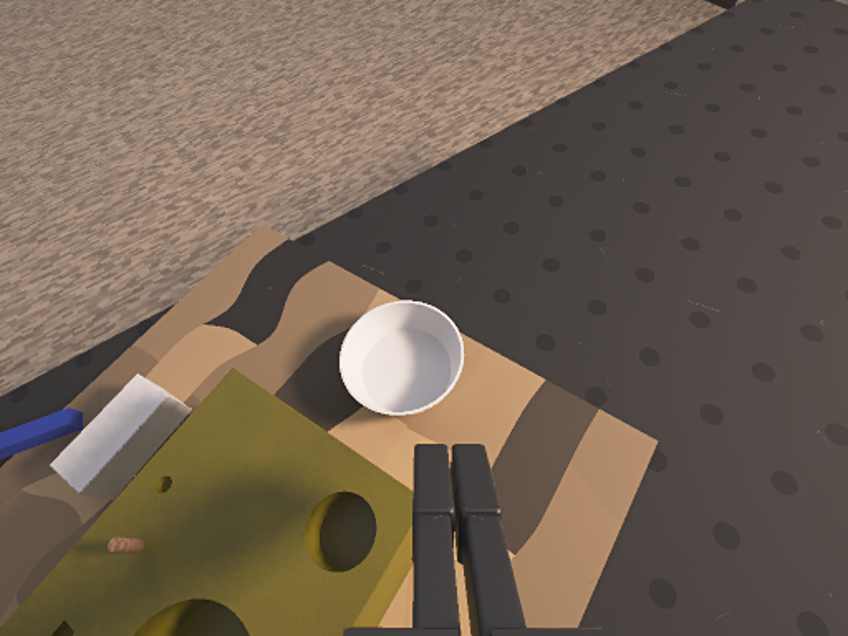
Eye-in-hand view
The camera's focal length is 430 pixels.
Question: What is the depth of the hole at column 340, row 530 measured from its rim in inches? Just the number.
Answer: 0.7

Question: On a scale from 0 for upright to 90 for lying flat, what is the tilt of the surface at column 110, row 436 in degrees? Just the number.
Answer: 90

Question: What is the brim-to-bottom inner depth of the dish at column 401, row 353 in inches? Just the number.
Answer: 0.8

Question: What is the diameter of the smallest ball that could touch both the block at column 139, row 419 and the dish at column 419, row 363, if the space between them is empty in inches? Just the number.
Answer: 3.8

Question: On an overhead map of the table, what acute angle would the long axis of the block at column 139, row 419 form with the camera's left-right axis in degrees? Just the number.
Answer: 58

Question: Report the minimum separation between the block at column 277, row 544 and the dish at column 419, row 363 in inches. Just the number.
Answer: 0.9

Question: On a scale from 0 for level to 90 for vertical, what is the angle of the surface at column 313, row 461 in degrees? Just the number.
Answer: 0

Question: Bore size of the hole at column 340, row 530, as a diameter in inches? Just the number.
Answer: 1.0

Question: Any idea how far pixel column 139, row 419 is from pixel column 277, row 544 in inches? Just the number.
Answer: 5.0

